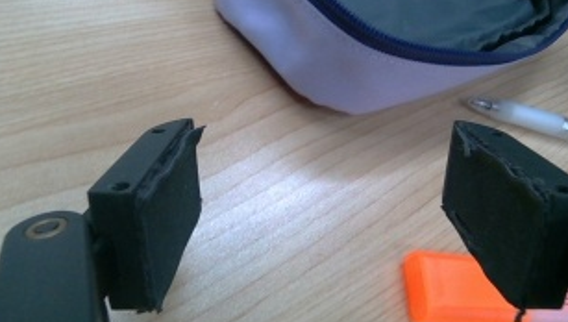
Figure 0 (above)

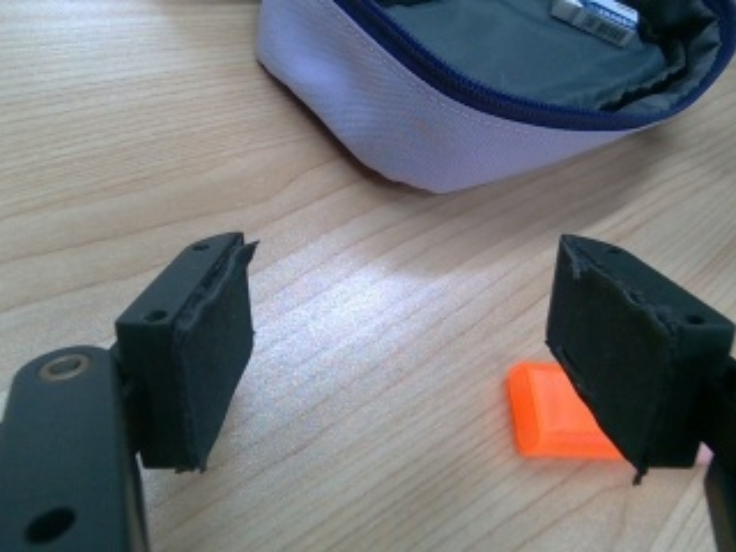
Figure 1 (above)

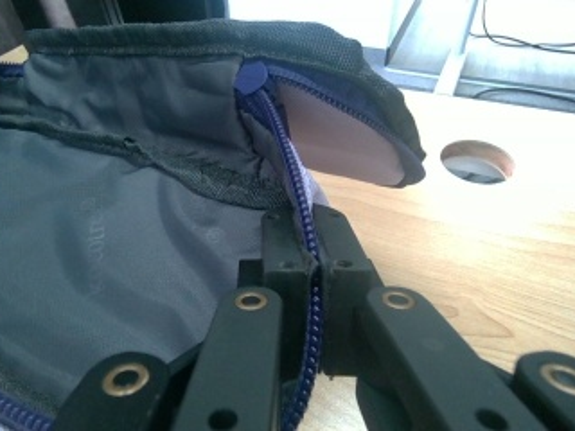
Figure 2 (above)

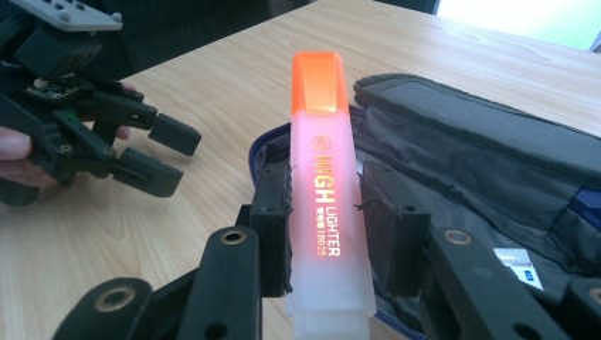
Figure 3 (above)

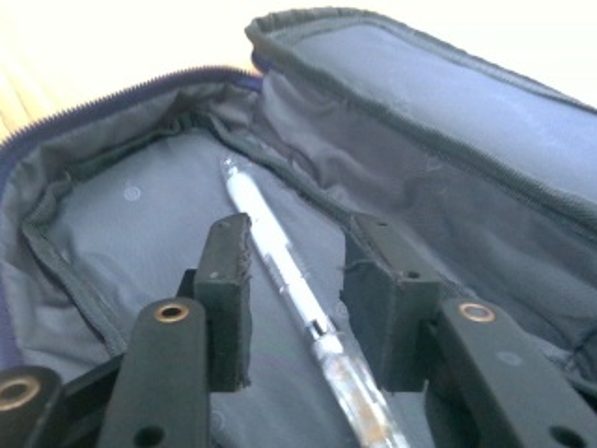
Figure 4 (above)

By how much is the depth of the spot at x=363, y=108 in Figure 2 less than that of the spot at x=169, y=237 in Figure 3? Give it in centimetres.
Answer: 10.6 centimetres.
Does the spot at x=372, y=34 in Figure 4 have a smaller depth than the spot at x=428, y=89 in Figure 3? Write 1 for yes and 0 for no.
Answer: 1
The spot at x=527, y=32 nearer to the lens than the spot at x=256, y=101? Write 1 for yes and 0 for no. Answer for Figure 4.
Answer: 0
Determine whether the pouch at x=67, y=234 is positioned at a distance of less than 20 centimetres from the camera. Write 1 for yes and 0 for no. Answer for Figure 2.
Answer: 1
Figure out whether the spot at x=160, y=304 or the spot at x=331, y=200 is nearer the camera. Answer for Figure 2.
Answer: The spot at x=160, y=304.
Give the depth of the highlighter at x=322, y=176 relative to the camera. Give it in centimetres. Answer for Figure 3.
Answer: 9.8 centimetres.
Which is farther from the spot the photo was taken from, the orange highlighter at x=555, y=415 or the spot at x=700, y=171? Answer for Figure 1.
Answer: The spot at x=700, y=171.
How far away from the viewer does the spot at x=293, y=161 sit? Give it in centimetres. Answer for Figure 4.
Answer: 17.7 centimetres.
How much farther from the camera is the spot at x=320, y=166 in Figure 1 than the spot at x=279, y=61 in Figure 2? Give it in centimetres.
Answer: 3.9 centimetres.
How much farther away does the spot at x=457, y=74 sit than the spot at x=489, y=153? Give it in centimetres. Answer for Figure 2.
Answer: 125.0 centimetres.
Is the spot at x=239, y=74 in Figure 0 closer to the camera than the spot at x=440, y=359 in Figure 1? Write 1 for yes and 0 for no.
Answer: 0
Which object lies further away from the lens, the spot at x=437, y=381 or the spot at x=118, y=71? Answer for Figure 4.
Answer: The spot at x=118, y=71.
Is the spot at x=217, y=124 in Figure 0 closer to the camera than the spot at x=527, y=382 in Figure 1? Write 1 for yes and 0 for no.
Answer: 0
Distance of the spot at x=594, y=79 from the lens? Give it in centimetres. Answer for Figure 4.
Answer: 22.7 centimetres.
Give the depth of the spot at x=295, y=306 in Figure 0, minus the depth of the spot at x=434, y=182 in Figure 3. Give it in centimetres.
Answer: -9.9 centimetres.
